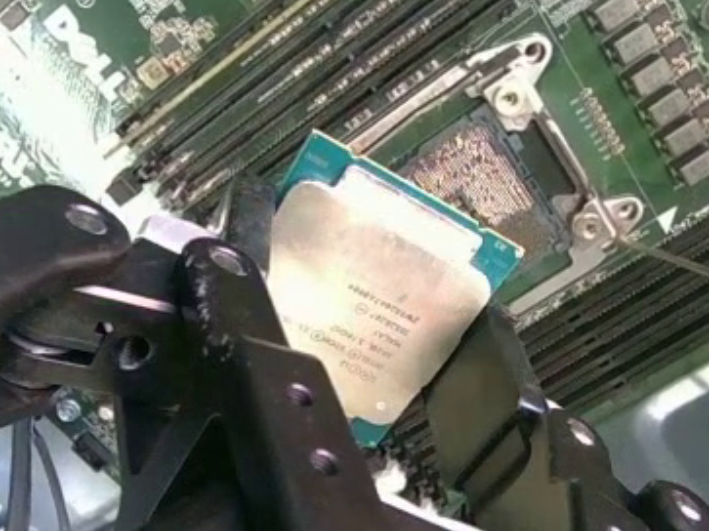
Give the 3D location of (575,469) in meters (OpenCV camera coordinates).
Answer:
(0.031, 0.029, 0.110)

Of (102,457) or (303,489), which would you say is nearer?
(303,489)

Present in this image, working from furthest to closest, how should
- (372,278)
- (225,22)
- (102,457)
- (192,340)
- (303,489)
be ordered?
(102,457) > (225,22) > (372,278) > (192,340) > (303,489)

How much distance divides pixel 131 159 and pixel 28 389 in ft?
0.42

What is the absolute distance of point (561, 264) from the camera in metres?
0.24

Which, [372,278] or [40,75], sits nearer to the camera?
[372,278]

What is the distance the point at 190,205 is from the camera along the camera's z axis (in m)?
0.23

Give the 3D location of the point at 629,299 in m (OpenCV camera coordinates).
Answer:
(0.087, 0.011, 0.248)

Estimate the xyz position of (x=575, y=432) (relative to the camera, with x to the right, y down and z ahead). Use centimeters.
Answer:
(3.5, 2.6, 12.2)

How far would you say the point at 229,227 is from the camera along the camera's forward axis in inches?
5.06

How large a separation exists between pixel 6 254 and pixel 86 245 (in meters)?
0.01

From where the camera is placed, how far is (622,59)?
213 millimetres

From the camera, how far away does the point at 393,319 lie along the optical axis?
0.14 m

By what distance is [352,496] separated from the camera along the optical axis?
0.07m

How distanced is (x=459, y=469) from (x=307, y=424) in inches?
2.27

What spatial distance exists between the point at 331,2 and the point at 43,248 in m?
0.14

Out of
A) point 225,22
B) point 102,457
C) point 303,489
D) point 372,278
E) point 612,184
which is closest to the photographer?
point 303,489

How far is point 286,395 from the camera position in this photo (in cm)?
8.3

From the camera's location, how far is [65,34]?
209 mm

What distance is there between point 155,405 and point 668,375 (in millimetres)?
204

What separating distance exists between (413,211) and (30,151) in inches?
5.28

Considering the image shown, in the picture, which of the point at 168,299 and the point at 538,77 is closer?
the point at 168,299

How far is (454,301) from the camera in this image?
14.4cm
